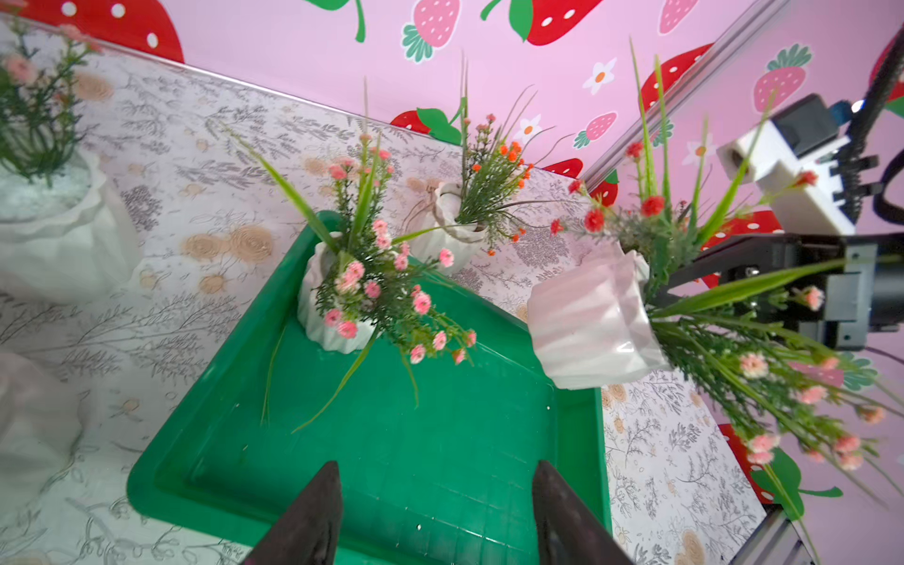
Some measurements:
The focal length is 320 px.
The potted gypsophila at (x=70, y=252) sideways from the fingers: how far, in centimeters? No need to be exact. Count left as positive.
+24
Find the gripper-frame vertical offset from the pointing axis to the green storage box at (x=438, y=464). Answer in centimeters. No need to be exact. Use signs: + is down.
+19
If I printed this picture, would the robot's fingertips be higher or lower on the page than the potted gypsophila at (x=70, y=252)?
lower
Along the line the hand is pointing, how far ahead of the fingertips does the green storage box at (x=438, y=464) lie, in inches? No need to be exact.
6
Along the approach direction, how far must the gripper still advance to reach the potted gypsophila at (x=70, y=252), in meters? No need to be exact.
0.13
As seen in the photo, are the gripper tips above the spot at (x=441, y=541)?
yes
